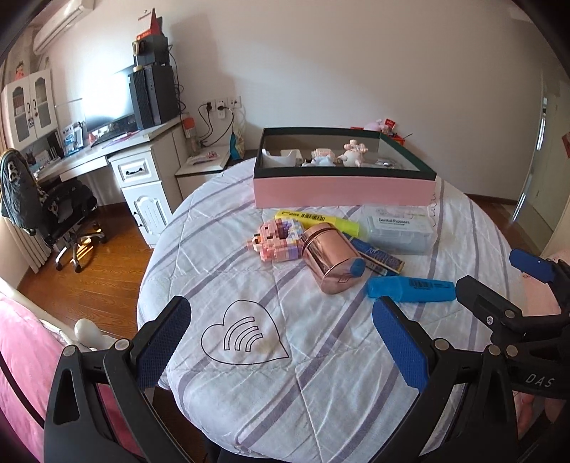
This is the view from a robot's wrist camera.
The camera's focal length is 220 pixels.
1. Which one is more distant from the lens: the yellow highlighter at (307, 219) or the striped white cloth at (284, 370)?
yellow highlighter
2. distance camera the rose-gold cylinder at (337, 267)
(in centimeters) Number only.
17.3
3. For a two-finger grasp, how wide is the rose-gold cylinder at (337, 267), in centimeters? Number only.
4.2
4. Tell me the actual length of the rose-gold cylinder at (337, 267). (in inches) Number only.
2.6
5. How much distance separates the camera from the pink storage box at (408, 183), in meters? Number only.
0.279
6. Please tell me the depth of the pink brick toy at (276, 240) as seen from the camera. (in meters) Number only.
0.222
